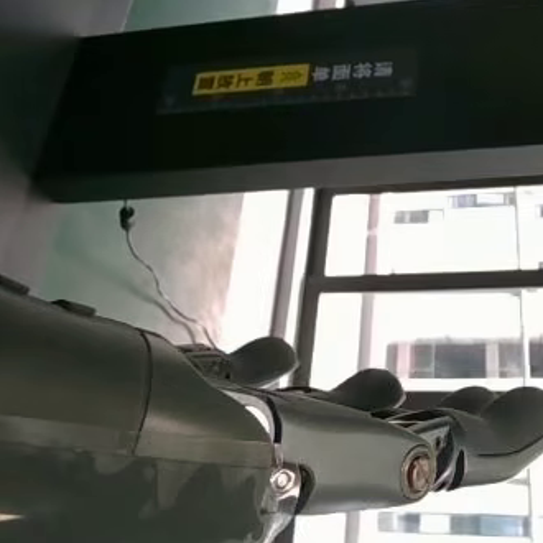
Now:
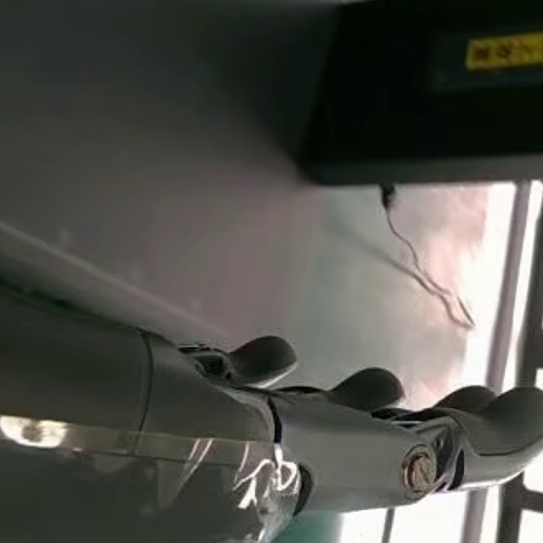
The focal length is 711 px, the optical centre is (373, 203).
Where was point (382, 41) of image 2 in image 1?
[119, 71]
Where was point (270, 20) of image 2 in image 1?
[7, 43]
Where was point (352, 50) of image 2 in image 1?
[91, 78]
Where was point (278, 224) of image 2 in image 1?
[11, 233]
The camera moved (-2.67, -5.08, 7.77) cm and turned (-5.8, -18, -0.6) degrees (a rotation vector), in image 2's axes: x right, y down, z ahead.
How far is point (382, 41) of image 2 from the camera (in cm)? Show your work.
In image 1: (119, 71)
Lens distortion: small
With the camera's turn undone = (119, 71) rotated by (5.8, 18, 0.6) degrees = (351, 3)
Disparity in y = 3 − 41 = -38 px
Pixels from centre = 3 − 203 = -200 px
Depth = (focal length × move down − pixels from centre × move ahead) / disparity = (711 × (-5.08) − (-200) × 7.77) / (-38) = (-3611.88 − (-1554)) / (-38) = -2057.88 / (-38) = 54.2 cm
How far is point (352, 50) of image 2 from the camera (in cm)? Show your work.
In image 1: (91, 78)
Lens distortion: small
With the camera's turn undone = (91, 78) rotated by (5.8, 18, 0.6) degrees = (326, 11)
Disparity in y = 11 − 50 = -39 px
Pixels from centre = 11 − 203 = -192 px
Depth = (focal length × move down − pixels from centre × move ahead) / disparity = (711 × (-5.08) − (-192) × 7.77) / (-39) = (-3611.88 − (-1491.84)) / (-39) = -2120.04 / (-39) = 54.4 cm
